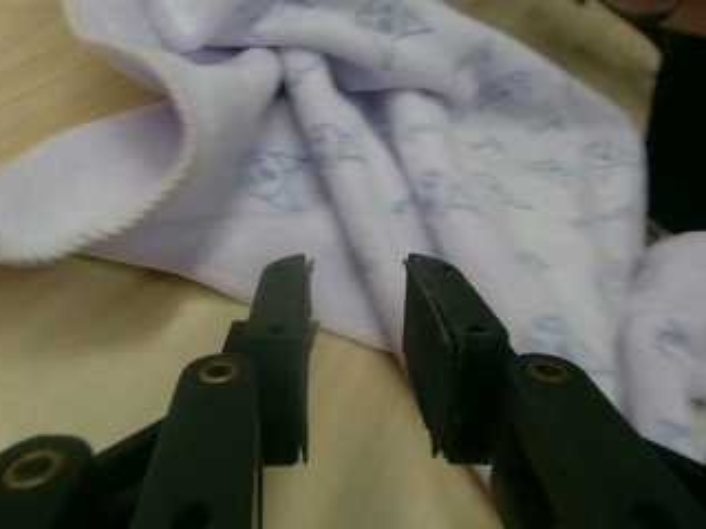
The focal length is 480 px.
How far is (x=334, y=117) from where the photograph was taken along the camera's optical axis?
6.58 inches

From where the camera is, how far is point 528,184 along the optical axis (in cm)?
19.9

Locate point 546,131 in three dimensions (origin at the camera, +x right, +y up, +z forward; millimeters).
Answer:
(83, 58, 215)

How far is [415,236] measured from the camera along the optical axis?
0.17 metres

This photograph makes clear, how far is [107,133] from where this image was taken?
0.408 feet

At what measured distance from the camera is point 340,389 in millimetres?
138

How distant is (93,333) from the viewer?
0.377ft

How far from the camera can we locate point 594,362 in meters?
0.16

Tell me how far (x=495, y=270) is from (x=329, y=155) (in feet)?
0.22

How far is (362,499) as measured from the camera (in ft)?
0.41

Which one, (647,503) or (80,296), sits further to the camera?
(80,296)

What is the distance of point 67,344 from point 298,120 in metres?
0.10

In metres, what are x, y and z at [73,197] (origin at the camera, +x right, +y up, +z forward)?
(-0.074, 0.018, 0.121)

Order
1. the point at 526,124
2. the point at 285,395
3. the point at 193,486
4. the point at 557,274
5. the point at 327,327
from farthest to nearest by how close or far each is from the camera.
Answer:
the point at 526,124
the point at 557,274
the point at 327,327
the point at 285,395
the point at 193,486

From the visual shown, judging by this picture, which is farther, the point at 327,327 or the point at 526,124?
the point at 526,124

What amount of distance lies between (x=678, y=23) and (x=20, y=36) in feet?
1.11

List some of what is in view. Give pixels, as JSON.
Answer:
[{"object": "lavender cloth", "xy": [462, 155]}]

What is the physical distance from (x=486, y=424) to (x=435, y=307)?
2.1 cm
